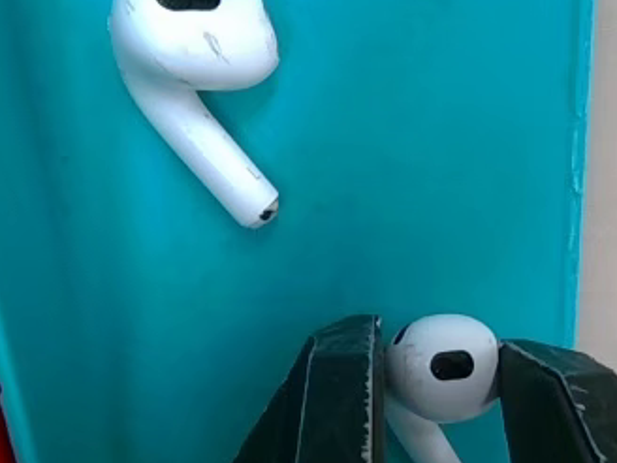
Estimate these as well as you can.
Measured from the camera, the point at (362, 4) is 3.7 inches away.
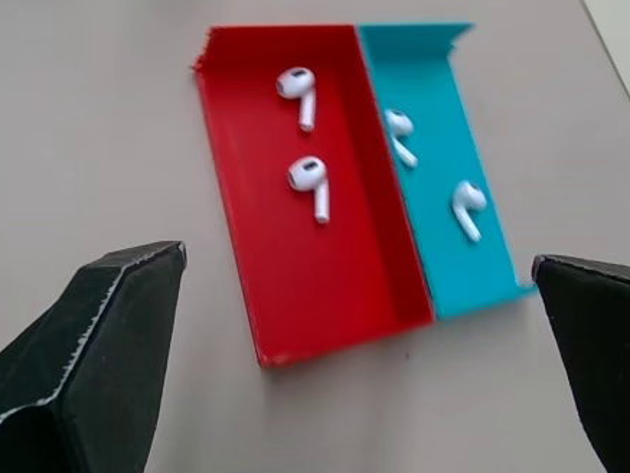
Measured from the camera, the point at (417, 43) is 12.0 inches away.
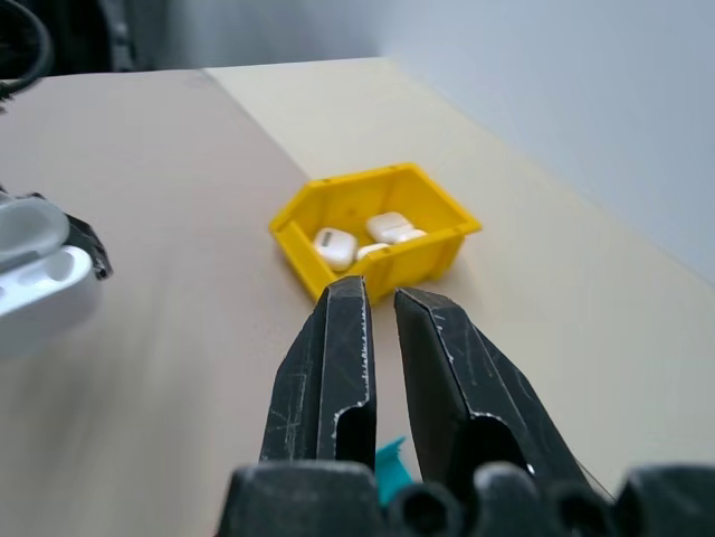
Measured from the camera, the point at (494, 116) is 29.8 inches away.
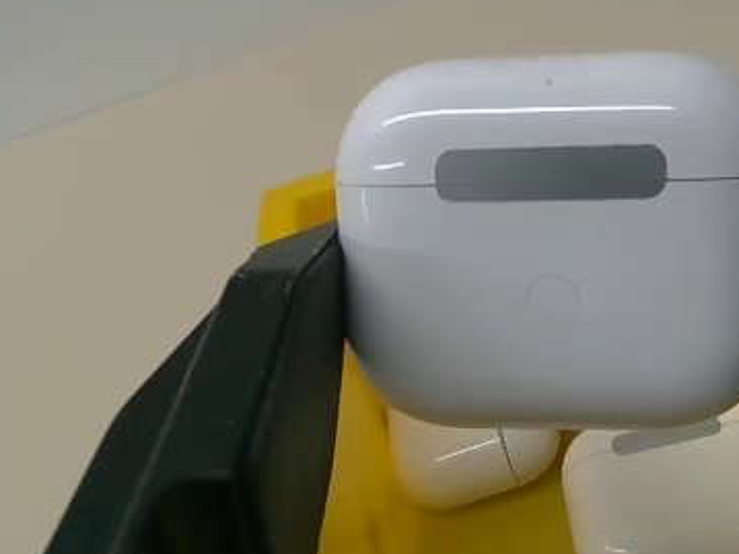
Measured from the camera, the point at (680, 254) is 3.2 inches away.
